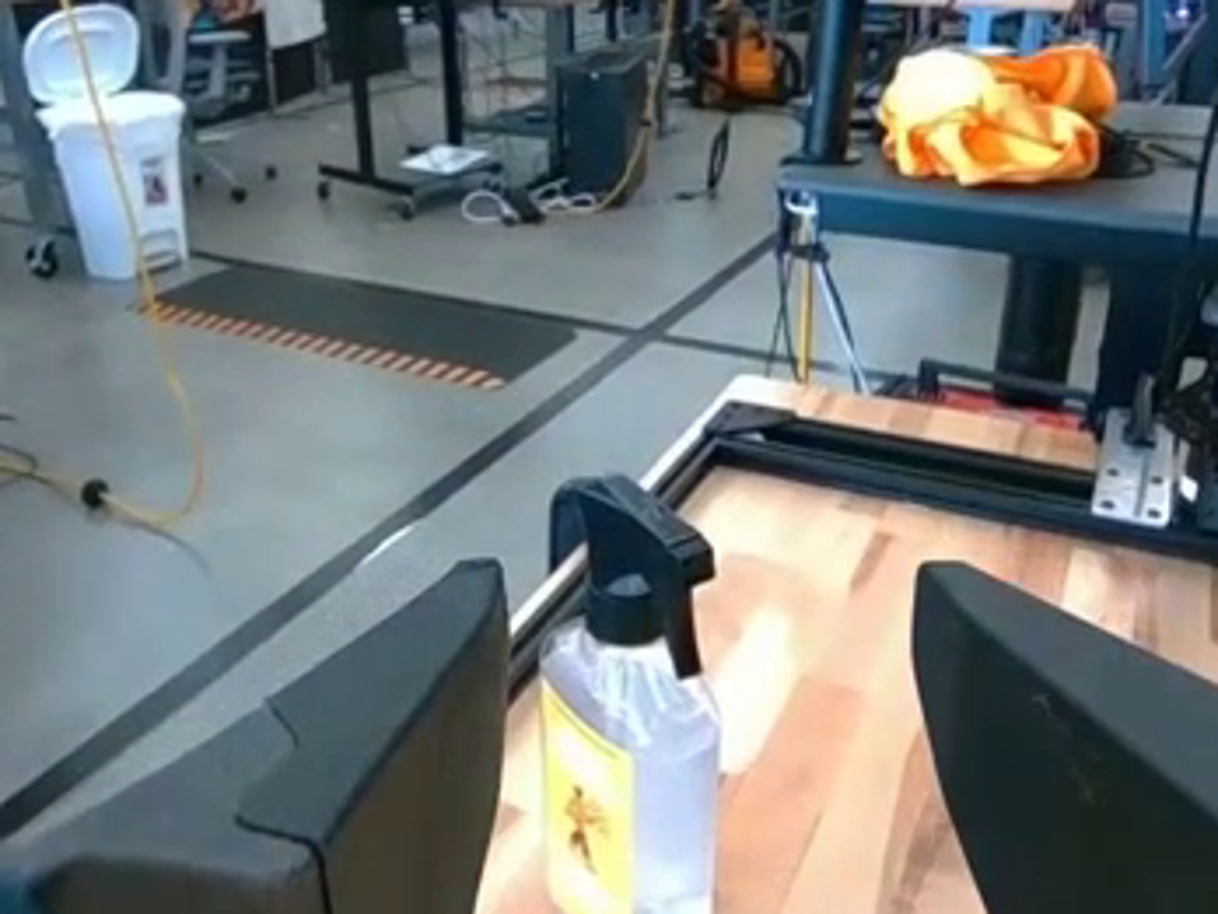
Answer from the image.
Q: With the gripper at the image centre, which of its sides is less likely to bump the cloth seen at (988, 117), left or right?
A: Left
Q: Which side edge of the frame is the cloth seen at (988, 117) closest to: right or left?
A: Right
